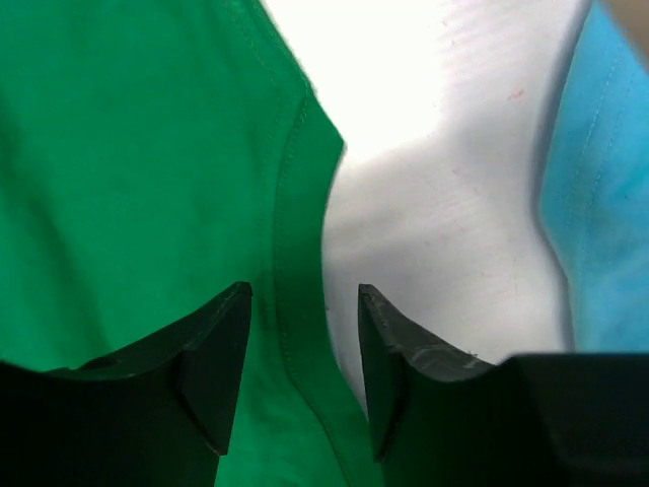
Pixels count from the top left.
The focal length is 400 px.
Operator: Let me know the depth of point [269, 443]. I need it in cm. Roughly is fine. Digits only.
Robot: 18
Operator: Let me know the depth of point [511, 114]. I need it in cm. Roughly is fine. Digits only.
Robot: 14
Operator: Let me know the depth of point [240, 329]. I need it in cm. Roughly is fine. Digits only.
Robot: 13
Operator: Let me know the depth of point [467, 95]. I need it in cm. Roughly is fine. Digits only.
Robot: 14
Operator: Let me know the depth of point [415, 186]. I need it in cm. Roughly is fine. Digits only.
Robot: 15
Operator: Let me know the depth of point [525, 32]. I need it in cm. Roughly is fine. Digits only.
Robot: 13
